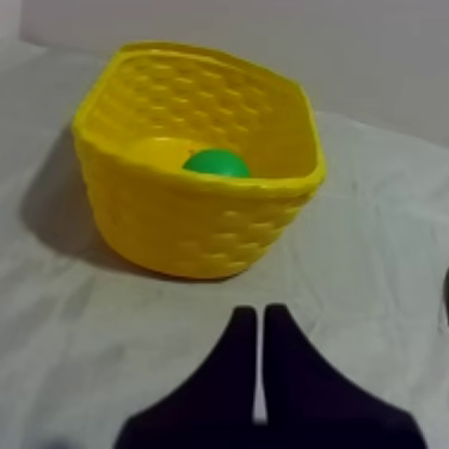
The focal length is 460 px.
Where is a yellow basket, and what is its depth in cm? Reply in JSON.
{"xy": [179, 100], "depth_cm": 49.1}
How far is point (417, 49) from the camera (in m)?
0.630
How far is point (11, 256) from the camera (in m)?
0.339
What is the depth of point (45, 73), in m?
0.576
